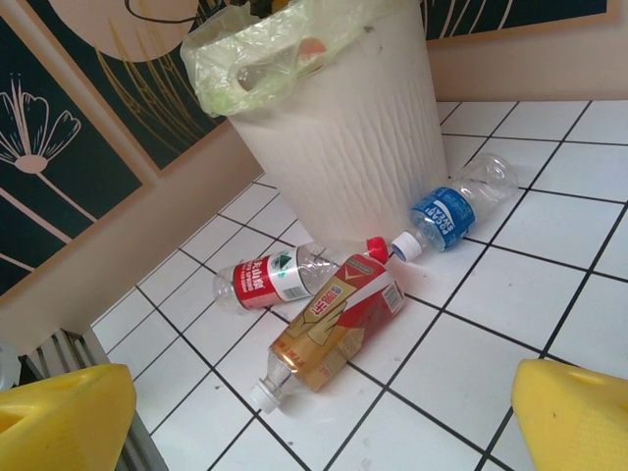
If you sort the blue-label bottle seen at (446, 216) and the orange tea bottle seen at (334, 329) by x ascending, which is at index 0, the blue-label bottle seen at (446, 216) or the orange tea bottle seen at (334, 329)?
the orange tea bottle

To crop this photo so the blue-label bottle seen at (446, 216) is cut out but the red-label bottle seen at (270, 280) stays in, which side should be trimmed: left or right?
right

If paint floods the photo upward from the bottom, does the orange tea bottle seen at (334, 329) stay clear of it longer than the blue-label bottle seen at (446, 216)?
no

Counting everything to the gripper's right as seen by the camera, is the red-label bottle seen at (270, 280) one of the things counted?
no

